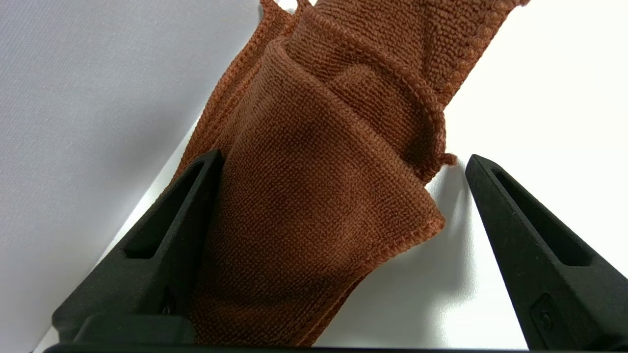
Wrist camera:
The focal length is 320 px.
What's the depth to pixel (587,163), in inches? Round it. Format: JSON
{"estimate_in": 6}
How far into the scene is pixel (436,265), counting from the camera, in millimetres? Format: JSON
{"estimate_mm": 148}
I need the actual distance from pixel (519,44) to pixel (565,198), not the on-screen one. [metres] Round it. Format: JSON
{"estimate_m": 0.08}
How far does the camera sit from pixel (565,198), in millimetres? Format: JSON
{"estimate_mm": 140}
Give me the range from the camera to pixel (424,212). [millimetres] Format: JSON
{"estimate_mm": 98}
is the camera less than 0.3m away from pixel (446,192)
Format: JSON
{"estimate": true}
